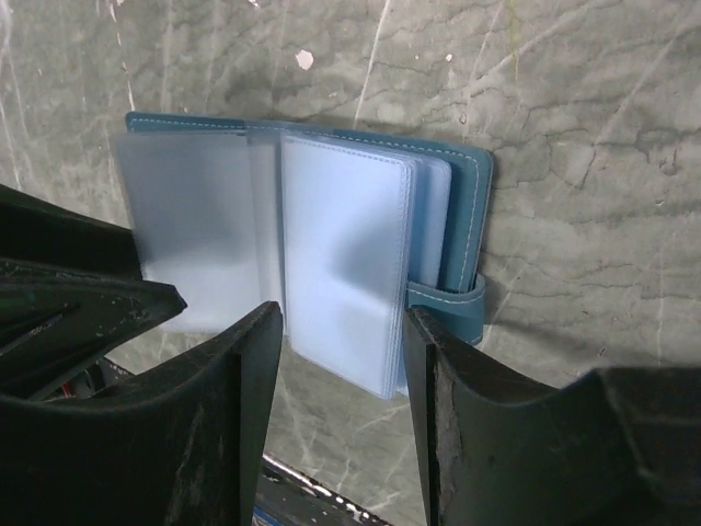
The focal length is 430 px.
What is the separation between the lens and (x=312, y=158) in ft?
0.496

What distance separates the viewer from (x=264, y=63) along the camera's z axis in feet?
0.546

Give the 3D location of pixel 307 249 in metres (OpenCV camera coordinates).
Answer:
(-0.020, -0.004, 0.168)

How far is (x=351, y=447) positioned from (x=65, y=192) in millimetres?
261

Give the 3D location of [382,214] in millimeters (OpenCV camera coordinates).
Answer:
(8, -15, 140)

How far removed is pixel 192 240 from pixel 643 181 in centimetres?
16.3

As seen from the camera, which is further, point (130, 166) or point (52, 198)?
point (52, 198)

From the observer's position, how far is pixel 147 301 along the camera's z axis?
0.539 feet

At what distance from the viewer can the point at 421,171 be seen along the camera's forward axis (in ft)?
0.429

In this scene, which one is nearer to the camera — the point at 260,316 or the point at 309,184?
the point at 260,316

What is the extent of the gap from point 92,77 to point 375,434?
9.48 inches

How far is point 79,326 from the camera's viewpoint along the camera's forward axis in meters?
0.152

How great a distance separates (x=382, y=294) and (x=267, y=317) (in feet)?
0.136

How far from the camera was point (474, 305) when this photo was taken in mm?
139

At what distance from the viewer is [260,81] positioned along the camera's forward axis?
17.0 centimetres

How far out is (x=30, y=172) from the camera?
32.0 centimetres

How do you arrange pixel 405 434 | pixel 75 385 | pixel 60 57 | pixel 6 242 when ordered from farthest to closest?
pixel 75 385 → pixel 60 57 → pixel 405 434 → pixel 6 242
